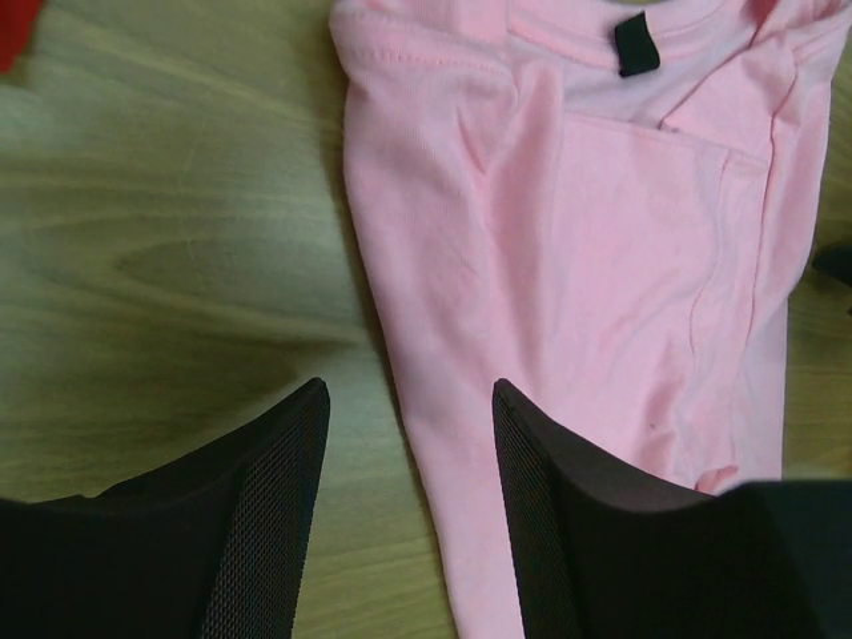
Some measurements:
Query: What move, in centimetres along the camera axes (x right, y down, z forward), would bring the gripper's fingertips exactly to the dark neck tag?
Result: (8.3, -12.5, 4.5)
